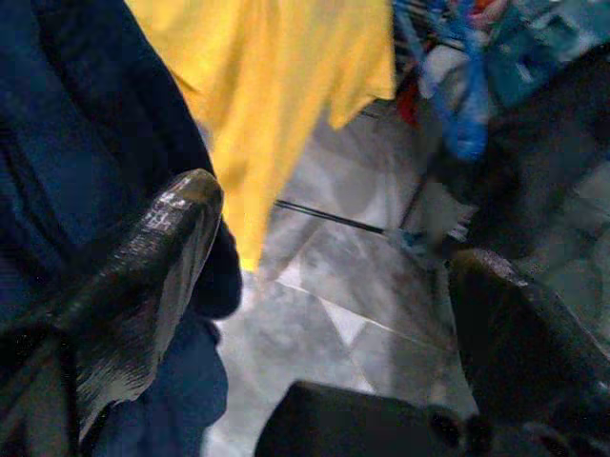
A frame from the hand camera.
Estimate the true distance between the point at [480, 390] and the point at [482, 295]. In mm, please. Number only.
19
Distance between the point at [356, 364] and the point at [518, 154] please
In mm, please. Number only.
652
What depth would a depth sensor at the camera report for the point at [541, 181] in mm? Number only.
429
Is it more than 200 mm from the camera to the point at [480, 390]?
No.
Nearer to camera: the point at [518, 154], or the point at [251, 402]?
point at [518, 154]
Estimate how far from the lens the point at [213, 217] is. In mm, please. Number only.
88
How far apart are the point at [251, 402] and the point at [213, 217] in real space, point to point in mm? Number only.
816
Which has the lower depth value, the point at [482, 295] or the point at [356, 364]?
point at [482, 295]
